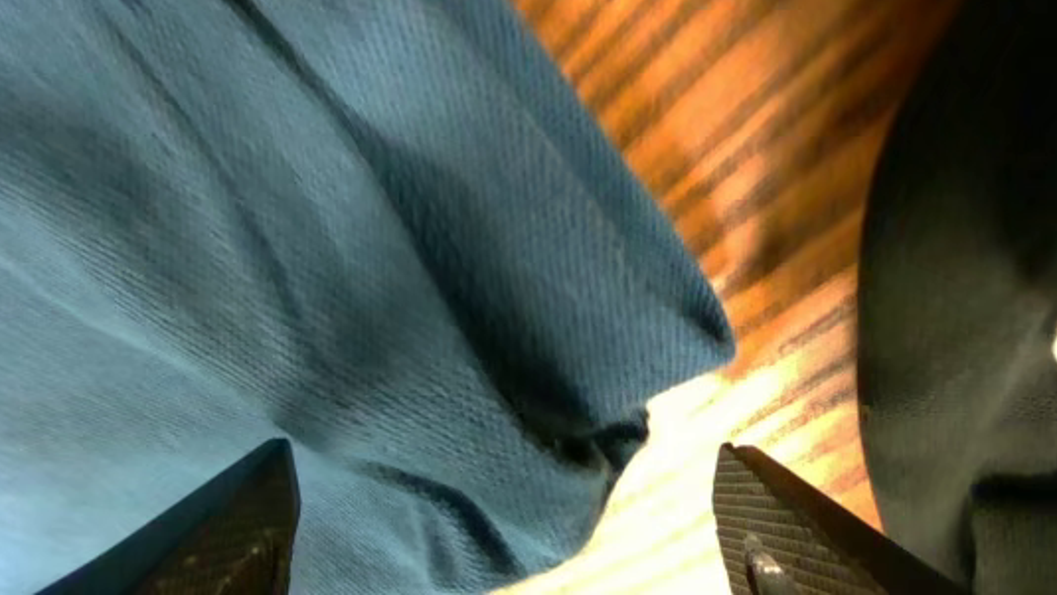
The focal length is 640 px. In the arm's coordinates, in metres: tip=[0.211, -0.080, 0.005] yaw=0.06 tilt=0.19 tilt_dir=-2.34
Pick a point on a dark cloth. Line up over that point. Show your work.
Dark cloth: at (1010, 505)
Spot straight below the gripper: (518, 472)
Offset right in the image ≈ 0.076 m
Offset up in the image ≈ -0.007 m
Image right, in the arm's axes = (cos(yaw), sin(yaw)) = (cos(0.06), sin(0.06)) = (0.998, 0.060)
Image up, in the arm's axes = (-sin(yaw), cos(yaw)) = (-0.060, 0.998)
Move = offset right × image right + offset up × image up = 0.076 × (0.998, 0.060) + (-0.007) × (-0.060, 0.998) = (0.076, -0.002) m
Target = tip + move = (0.211, -0.080) + (0.076, -0.002) = (0.287, -0.082) m
Distance to move = √(0.076² + (-0.002)²) = 0.076 m
Lined up before the move (within 0.02 m)? 0.076 ≥ 0.02, so no
